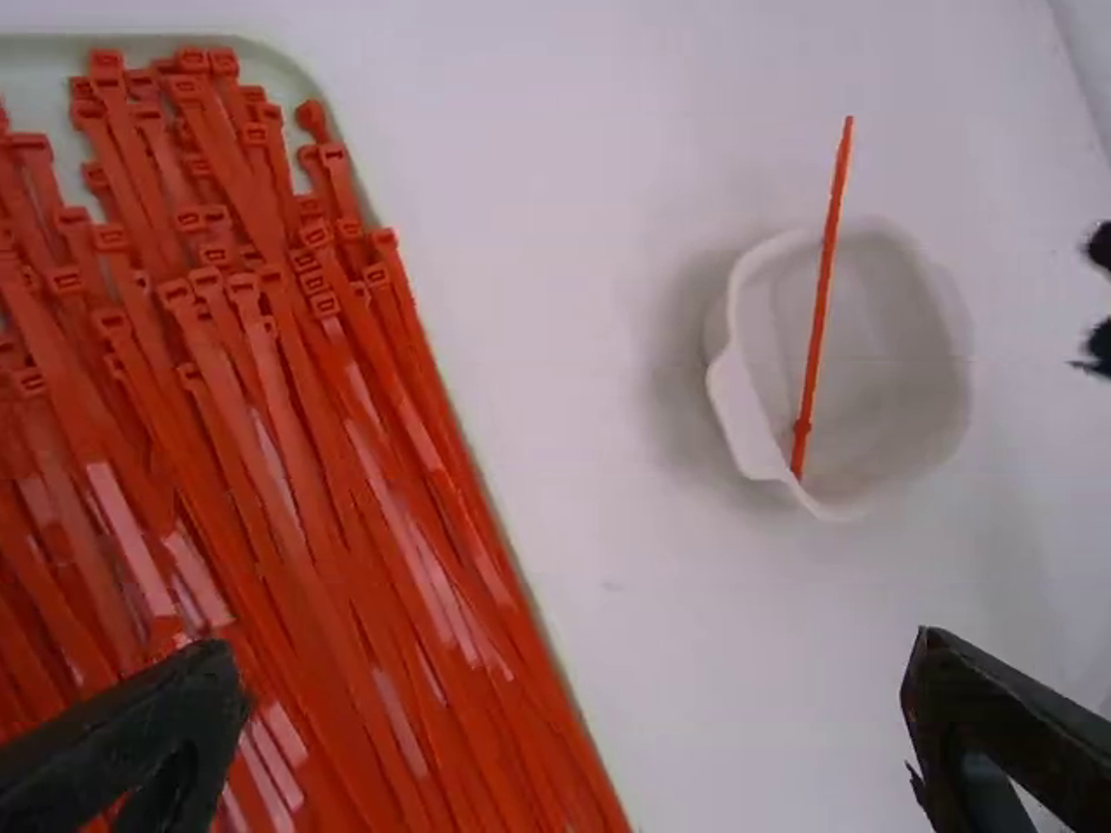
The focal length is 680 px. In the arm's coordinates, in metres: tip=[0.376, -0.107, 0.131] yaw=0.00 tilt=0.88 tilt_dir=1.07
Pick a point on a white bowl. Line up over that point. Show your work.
White bowl: at (912, 367)
Spot straight below the gripper: (340, 643)
Offset right in the picture ≈ 0.333 m
Offset up in the picture ≈ 0.157 m
Picture right, in the arm's axes = (cos(yaw), sin(yaw)) = (cos(0.00), sin(0.00)) = (1.000, 0.000)
Picture up, in the arm's axes = (-sin(yaw), cos(yaw)) = (0.000, 1.000)
Move = offset right * picture right + offset up * picture up = 0.333 * (1.000, 0.000) + 0.157 * (0.000, 1.000) = (0.333, 0.157) m
New position = tip + move = (0.376, -0.107) + (0.333, 0.157) = (0.709, 0.050) m
Distance to move = sqrt(0.333^2 + 0.157^2) = 0.368 m
Lined up before the move (within 0.02 m)? 0.368 >= 0.02, so no
